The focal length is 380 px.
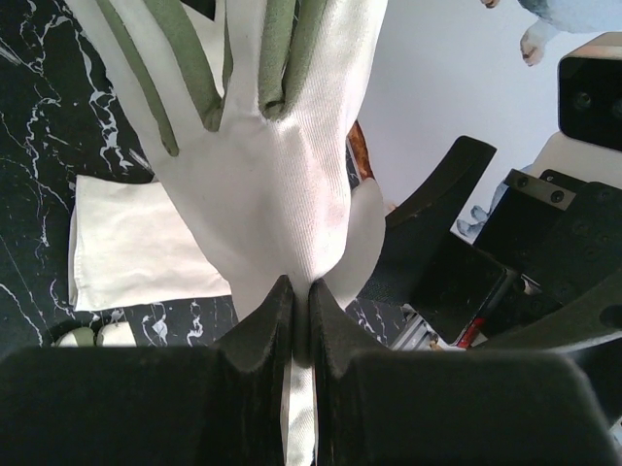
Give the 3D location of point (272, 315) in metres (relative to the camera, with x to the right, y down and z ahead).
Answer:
(-0.008, 0.021, 0.100)

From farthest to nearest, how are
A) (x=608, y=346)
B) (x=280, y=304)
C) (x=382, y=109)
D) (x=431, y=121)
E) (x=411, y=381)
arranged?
(x=382, y=109) > (x=431, y=121) > (x=608, y=346) > (x=280, y=304) > (x=411, y=381)

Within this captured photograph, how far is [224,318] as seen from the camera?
457 millimetres

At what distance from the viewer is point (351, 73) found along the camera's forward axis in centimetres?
12.1

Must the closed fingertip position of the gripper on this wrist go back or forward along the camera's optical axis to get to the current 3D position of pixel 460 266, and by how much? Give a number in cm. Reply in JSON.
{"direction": "forward", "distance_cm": 5.4}

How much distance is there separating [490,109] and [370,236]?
51.8 cm

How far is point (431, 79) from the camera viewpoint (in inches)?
24.08

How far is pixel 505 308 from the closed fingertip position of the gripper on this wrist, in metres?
0.110

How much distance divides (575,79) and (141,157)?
381 millimetres

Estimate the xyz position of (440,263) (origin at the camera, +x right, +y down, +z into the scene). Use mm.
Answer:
(77, 15, 214)

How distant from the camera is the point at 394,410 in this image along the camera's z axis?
0.031 m

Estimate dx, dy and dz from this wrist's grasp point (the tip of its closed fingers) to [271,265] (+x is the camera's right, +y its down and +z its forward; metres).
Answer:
(-0.011, -0.008, -0.008)

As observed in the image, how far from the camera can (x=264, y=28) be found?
112 millimetres

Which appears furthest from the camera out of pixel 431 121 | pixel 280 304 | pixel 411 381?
pixel 431 121

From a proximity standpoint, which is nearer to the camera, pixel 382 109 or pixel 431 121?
pixel 431 121

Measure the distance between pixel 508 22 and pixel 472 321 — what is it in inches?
20.17

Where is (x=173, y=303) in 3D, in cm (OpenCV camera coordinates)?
(-14.2, 7.3, 41.4)

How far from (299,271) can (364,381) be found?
0.097 meters

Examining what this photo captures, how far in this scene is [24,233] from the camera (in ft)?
1.072

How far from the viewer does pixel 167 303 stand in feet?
1.345

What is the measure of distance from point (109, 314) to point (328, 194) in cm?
32.5

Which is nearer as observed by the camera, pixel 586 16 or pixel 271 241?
pixel 271 241

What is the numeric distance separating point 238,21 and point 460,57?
0.564 meters

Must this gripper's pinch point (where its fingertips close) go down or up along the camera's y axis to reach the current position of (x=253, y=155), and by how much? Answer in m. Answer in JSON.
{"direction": "up", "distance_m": 0.046}

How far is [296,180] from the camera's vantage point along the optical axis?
0.396 ft

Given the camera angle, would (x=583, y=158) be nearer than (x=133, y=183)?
Yes

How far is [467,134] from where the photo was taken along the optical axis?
60.8 cm
